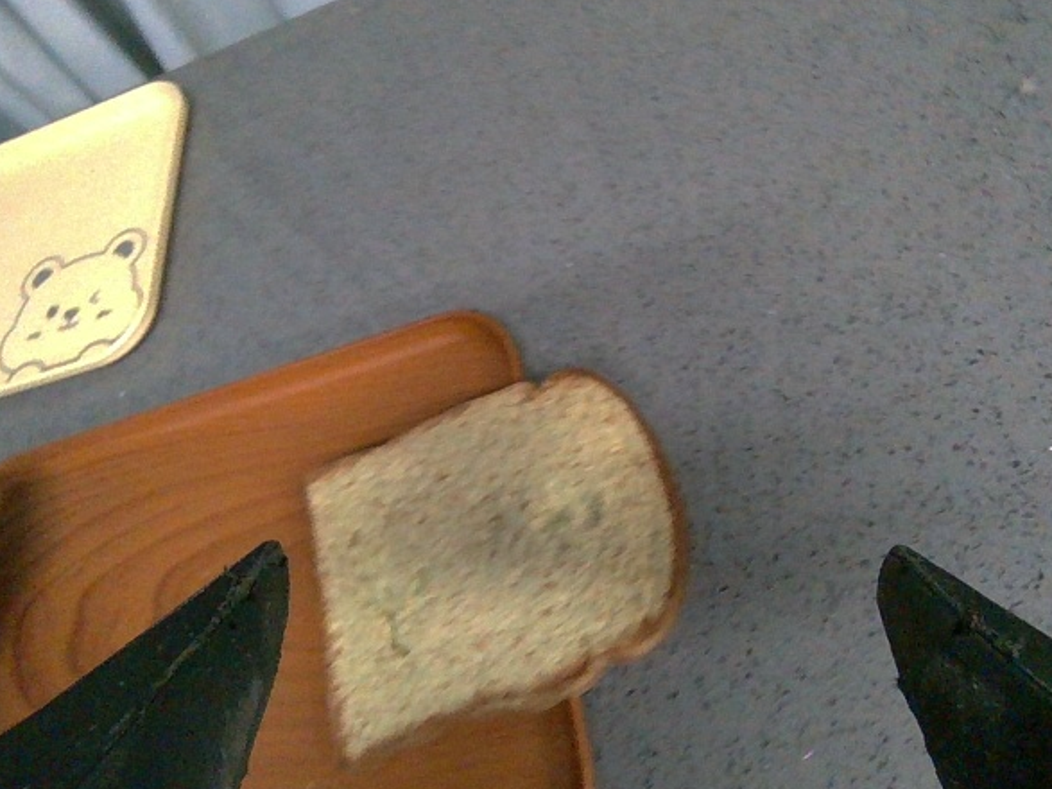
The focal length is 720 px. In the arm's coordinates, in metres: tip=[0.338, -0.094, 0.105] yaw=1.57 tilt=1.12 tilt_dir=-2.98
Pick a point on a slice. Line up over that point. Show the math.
Slice: pixel (499, 547)
Where the gripper would land: (706, 738)
Offset right in the picture ≈ -0.062 m
Offset up in the picture ≈ 0.060 m
Picture right, in the arm's axes = (cos(yaw), sin(yaw)) = (cos(1.57), sin(1.57)) = (0.001, 1.000)
Picture up, in the arm's axes = (-sin(yaw), cos(yaw)) = (-1.000, 0.001)
Move = offset right · picture right + offset up · picture up = -0.062 · (0.001, 1.000) + 0.060 · (-1.000, 0.001) = (-0.060, -0.062) m
Goal = tip + move = (0.338, -0.094) + (-0.060, -0.062) = (0.278, -0.156) m
Length of the move = √((-0.060)² + (-0.062)²) = 0.086 m
Lined up to begin with (within 0.02 m)? 0.086 ≥ 0.02, so no
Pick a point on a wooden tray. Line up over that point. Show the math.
Wooden tray: pixel (92, 531)
Where the gripper would land: (706, 738)
Offset right in the picture ≈ -0.281 m
Offset up in the picture ≈ 0.099 m
Picture right, in the arm's axes = (cos(yaw), sin(yaw)) = (cos(1.57), sin(1.57)) = (0.001, 1.000)
Picture up, in the arm's axes = (-sin(yaw), cos(yaw)) = (-1.000, 0.001)
Move = offset right · picture right + offset up · picture up = -0.281 · (0.001, 1.000) + 0.099 · (-1.000, 0.001) = (-0.099, -0.281) m
Goal = tip + move = (0.338, -0.094) + (-0.099, -0.281) = (0.239, -0.375) m
Length of the move = √((-0.099)² + (-0.281)²) = 0.298 m
Lined up to begin with (within 0.02 m)? 0.298 ≥ 0.02, so no
